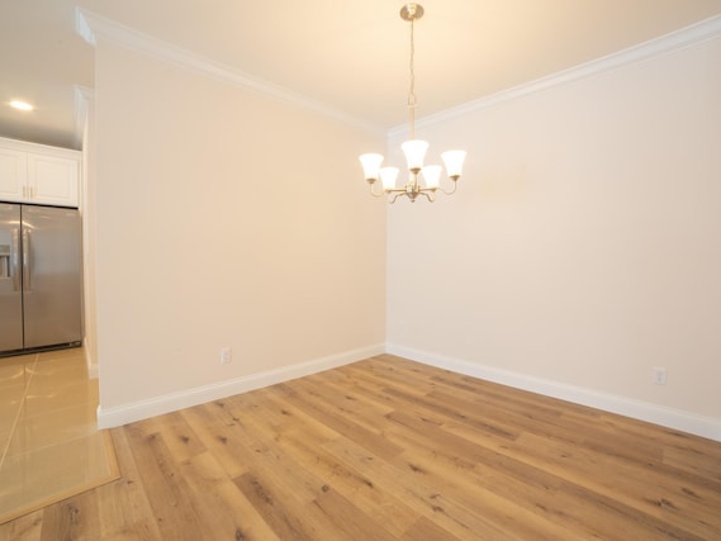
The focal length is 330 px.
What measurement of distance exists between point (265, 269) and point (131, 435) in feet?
5.13

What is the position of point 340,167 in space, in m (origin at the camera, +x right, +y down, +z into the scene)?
(-0.22, -1.15, 3.73)

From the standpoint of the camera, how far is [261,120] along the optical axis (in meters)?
3.10

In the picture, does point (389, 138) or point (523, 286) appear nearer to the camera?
point (523, 286)

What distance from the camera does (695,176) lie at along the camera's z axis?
218cm

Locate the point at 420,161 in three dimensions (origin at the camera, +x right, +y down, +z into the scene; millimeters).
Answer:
(370, -668, 2027)

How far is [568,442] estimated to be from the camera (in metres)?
2.15

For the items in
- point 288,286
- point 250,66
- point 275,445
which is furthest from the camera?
point 288,286

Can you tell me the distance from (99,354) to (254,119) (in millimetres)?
2227

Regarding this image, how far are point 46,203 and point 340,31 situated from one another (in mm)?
4432

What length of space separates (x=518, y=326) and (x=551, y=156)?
5.06 ft

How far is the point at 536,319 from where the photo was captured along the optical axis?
9.66 feet

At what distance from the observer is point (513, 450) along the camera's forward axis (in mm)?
2083

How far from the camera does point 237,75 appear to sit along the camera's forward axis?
2917 millimetres

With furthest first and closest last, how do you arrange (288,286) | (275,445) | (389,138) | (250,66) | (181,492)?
(389,138) > (288,286) > (250,66) > (275,445) > (181,492)

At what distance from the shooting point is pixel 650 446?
6.82 feet

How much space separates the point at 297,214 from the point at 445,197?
1.60 meters

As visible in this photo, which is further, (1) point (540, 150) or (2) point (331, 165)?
(2) point (331, 165)

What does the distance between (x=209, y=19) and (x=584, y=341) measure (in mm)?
3662

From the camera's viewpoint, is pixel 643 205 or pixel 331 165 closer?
pixel 643 205

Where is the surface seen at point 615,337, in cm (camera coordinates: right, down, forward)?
(200, 53, 252)

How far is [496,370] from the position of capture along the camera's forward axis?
3212 millimetres

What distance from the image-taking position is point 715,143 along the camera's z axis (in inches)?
83.1
